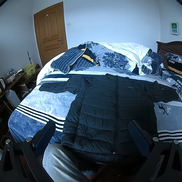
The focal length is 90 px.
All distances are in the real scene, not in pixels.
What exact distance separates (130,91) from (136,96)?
0.061 metres

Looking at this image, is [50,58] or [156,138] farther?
[50,58]

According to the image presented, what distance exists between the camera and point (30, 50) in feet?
5.923

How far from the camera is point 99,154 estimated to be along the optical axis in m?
0.277

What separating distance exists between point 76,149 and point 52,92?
0.523m

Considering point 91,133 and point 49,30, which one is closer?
point 91,133

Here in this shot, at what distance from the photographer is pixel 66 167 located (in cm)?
22.2

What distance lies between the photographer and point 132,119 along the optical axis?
1.250 ft

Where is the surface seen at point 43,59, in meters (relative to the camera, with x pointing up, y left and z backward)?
(1.042, 1.506, -2.323)

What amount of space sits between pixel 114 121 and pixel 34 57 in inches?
107.81

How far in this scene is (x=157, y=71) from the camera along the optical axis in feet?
2.641

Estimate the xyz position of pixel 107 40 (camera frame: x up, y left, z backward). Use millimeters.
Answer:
(1198, -386, -1762)

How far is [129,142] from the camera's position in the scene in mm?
283

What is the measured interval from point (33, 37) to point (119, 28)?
7.831 feet

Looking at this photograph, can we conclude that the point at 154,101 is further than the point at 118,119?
Yes

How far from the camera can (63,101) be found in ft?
1.910

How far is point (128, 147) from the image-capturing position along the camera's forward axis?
263mm
